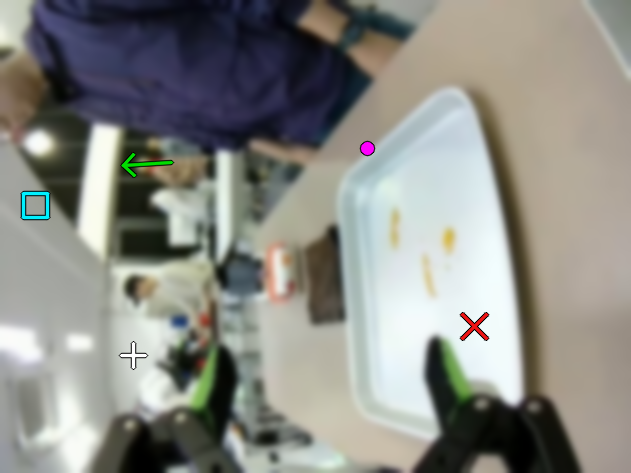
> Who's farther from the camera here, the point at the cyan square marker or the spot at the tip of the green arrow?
spot at the tip of the green arrow
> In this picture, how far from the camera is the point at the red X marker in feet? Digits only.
1.1
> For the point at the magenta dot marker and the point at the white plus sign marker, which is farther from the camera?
point at the white plus sign marker
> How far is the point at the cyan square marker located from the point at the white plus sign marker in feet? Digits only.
10.7
